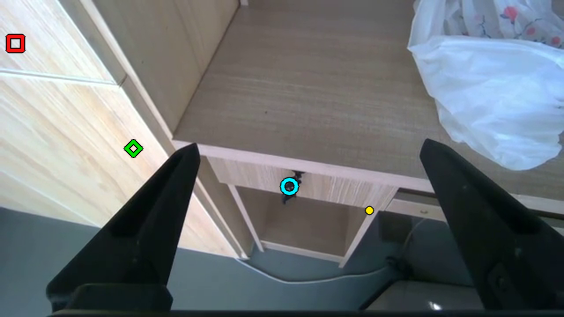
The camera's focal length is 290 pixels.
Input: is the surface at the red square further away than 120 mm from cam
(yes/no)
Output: yes
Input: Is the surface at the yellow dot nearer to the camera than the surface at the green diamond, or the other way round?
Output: surface at the green diamond
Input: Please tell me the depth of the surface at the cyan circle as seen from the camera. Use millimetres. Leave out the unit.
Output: 423
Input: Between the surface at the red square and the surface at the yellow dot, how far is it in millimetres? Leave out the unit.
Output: 545
